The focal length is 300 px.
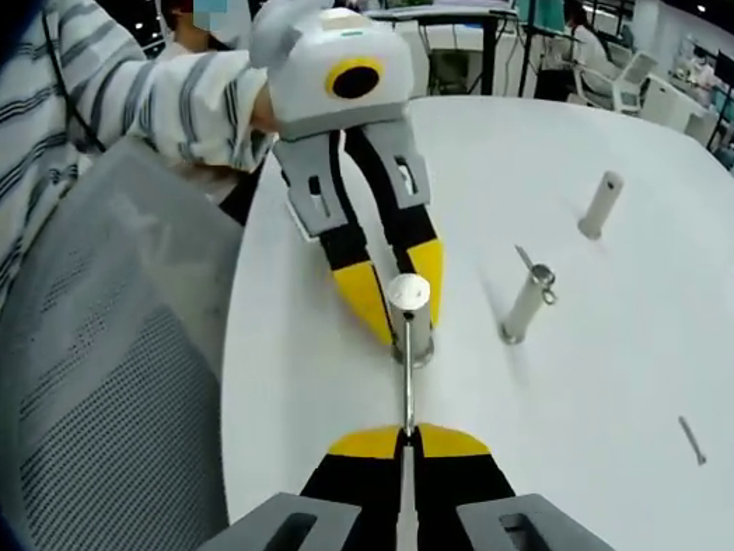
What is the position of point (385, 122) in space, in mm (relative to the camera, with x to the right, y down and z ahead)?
(9, -93, 164)

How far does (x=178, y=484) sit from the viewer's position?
0.141 meters

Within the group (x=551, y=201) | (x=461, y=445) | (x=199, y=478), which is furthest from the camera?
(x=551, y=201)

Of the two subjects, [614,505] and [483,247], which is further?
[483,247]

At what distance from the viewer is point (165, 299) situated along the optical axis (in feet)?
0.660

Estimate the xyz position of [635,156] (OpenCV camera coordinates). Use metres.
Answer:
(0.422, -0.207, 0.304)

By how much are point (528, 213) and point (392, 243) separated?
0.155m

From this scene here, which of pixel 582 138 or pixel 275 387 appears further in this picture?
pixel 582 138

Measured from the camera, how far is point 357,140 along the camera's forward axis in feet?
0.556

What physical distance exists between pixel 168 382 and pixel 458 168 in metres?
0.332

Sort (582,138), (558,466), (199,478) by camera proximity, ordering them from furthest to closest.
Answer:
1. (582,138)
2. (199,478)
3. (558,466)

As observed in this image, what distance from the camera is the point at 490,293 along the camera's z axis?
0.637 feet

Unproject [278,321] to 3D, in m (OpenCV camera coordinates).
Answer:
(-0.064, 0.032, 0.205)

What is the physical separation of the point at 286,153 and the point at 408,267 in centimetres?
9.4

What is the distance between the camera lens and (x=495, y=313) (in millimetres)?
184

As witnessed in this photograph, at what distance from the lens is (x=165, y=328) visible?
194 mm

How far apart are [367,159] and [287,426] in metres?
0.168

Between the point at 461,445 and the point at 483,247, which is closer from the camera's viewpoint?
the point at 461,445

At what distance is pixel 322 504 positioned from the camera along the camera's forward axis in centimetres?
5.1

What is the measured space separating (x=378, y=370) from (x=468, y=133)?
1.055 ft

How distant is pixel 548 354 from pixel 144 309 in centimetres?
29.1

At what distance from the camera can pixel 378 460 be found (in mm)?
74

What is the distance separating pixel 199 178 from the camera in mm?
680
